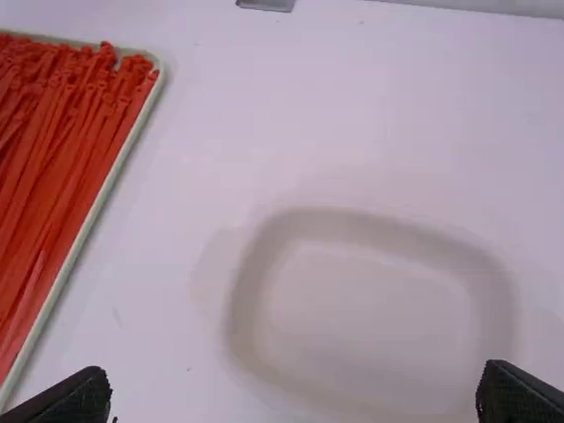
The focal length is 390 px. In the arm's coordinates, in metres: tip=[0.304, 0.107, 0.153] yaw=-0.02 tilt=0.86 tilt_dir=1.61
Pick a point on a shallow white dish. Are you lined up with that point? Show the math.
Shallow white dish: pixel (371, 310)
Where the gripper would land if it went straight down: (315, 402)
Gap right in the image ≈ 0.042 m
Gap up in the image ≈ 0.063 m
Image right, in the arm's axes = (cos(yaw), sin(yaw)) = (cos(-0.02), sin(-0.02)) = (1.000, -0.020)
Image up, in the arm's axes = (-sin(yaw), cos(yaw)) = (0.020, 1.000)
Move = gap right × image right + gap up × image up = 0.042 × (1.000, -0.020) + 0.063 × (0.020, 1.000) = (0.043, 0.062) m
Goal = tip + move = (0.304, 0.107) + (0.043, 0.062) = (0.347, 0.169) m
Distance to move = √(0.043² + 0.062²) = 0.075 m
Lined up (within 0.02 m)? 0.075 ≥ 0.02, so no
